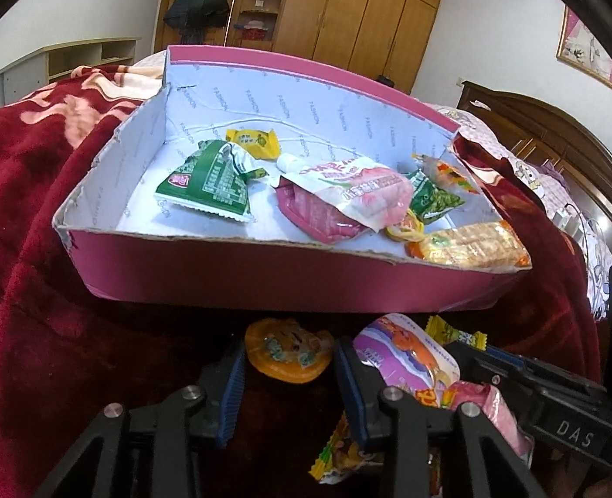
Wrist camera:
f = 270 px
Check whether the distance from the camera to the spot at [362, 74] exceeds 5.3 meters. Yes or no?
no

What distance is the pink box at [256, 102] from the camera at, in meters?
0.196

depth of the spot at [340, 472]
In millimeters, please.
75

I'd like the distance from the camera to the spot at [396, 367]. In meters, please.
0.108

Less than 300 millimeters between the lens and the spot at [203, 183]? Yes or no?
yes

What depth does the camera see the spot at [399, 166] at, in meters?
0.263

